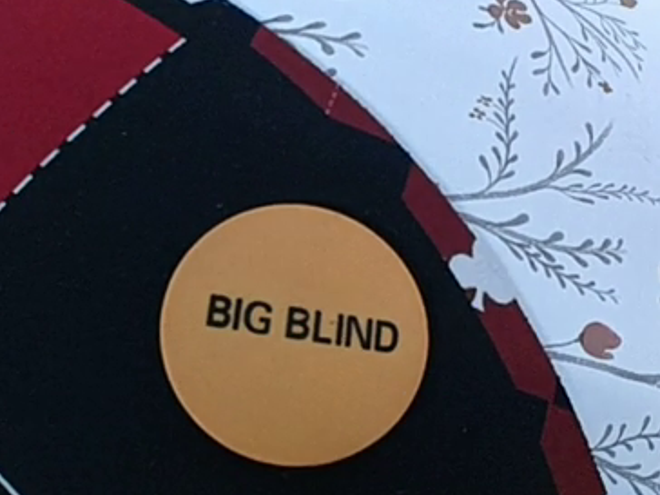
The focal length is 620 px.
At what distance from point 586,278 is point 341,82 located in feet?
0.233

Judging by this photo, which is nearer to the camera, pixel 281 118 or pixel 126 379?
pixel 126 379

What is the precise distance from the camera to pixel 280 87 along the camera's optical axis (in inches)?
5.11

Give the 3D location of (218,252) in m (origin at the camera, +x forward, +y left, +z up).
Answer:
(0.111, 0.020, -0.001)

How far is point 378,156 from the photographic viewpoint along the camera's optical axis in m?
0.128

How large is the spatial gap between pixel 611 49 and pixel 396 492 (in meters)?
0.139

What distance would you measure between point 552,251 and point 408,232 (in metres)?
0.036

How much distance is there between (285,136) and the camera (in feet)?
0.412

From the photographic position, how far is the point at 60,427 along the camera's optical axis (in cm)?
9.6

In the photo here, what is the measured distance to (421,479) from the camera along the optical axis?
10.6 centimetres

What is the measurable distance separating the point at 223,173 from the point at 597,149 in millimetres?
94

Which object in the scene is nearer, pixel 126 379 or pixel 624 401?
pixel 126 379

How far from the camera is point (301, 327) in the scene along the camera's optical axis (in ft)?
0.356

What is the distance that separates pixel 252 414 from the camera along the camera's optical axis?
10.2 cm

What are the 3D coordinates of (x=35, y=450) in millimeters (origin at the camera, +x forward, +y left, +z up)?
(94, 51, -34)

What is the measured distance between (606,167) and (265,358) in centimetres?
10.0

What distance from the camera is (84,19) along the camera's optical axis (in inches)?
5.02

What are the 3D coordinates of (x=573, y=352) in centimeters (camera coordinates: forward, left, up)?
(12.5, -5.3, -2.2)

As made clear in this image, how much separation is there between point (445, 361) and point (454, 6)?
96 mm

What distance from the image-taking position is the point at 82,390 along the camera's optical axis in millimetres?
99

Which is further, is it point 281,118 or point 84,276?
point 281,118
